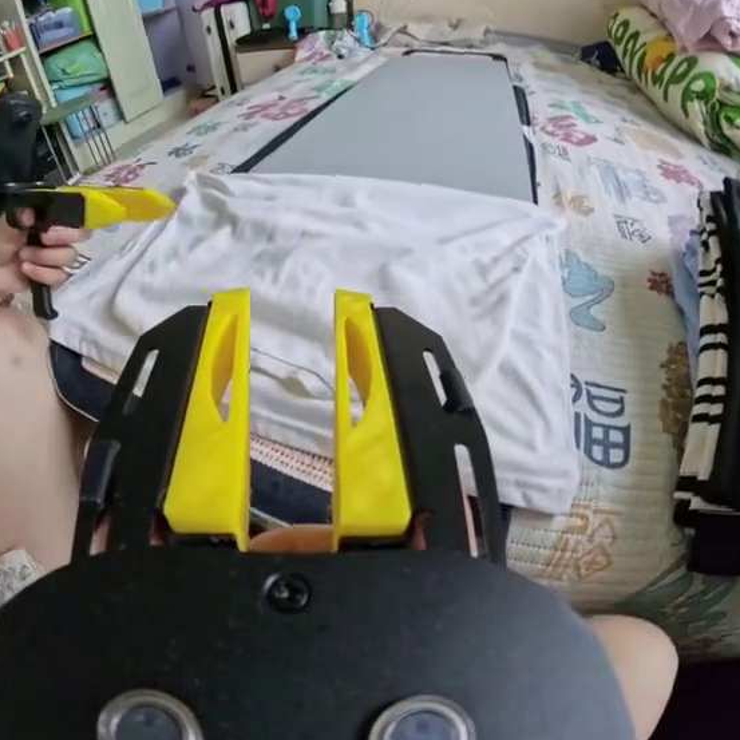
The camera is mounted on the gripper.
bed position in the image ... (617, 186)
